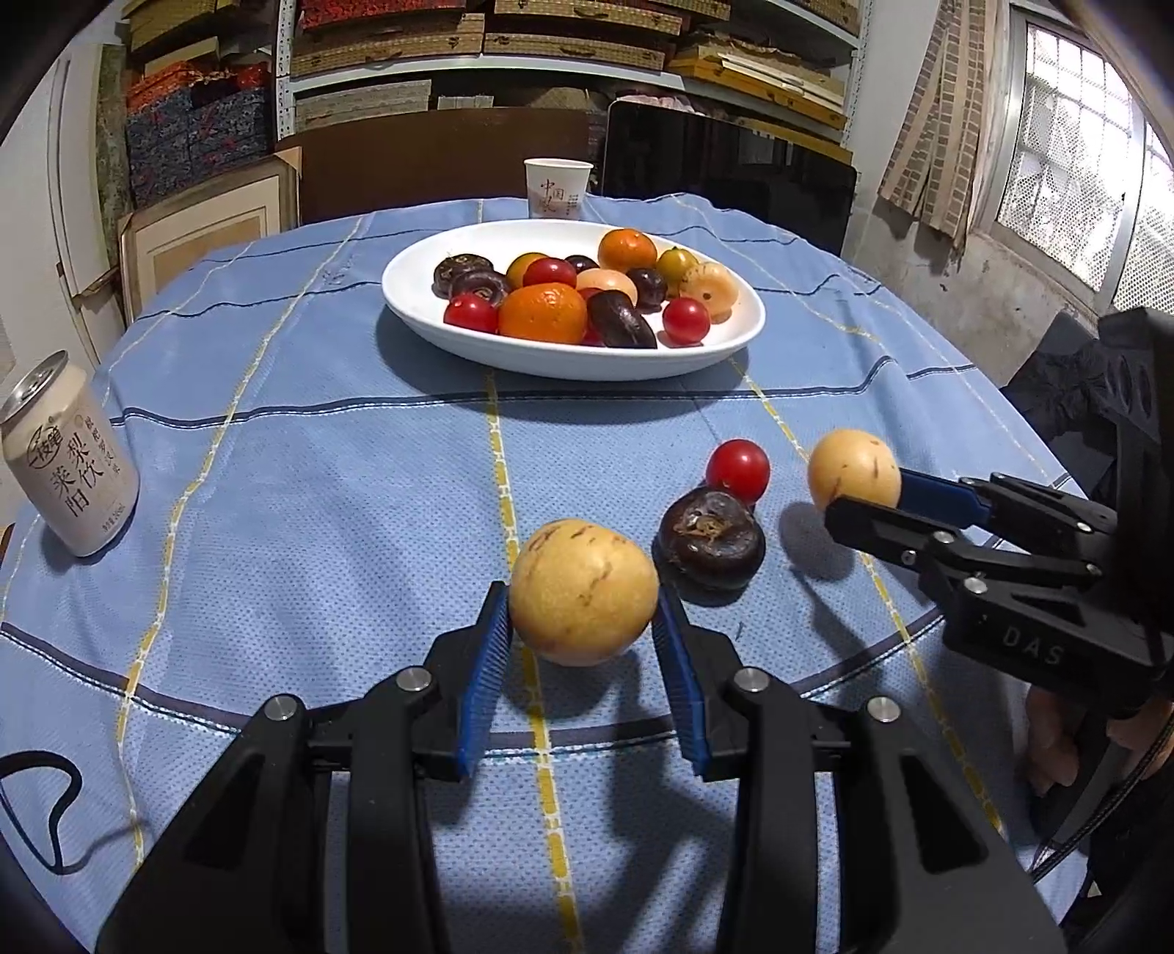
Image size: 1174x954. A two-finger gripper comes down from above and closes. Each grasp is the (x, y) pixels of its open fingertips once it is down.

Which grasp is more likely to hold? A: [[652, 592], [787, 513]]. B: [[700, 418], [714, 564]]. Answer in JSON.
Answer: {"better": "A", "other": "finger_hits_object"}

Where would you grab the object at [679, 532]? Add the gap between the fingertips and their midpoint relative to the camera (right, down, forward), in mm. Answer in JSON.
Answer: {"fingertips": [[635, 499], [774, 539]], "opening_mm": 60, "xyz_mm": [51, 14, 176]}

